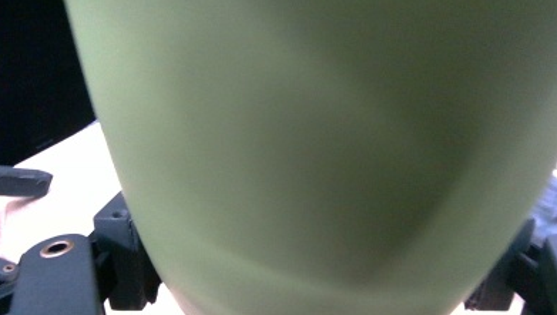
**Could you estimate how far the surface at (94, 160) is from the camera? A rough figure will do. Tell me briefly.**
The depth of the surface at (94, 160) is 30 cm.

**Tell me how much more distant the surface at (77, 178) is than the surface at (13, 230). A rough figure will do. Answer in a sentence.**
Relative to the surface at (13, 230), the surface at (77, 178) is further back by 4 cm.

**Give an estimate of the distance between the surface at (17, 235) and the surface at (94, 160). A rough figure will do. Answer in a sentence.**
The actual distance between the surface at (17, 235) and the surface at (94, 160) is close to 9 cm.

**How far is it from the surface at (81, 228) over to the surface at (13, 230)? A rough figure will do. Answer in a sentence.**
The distance of the surface at (81, 228) from the surface at (13, 230) is about 6 cm.

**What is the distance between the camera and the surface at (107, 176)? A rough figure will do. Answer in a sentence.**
In camera coordinates, the surface at (107, 176) has a depth of 28 cm.

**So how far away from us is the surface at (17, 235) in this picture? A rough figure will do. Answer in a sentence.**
In camera coordinates, the surface at (17, 235) has a depth of 24 cm.

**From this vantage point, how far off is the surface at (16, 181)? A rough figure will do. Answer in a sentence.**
In this image, the depth of the surface at (16, 181) is roughly 24 cm.

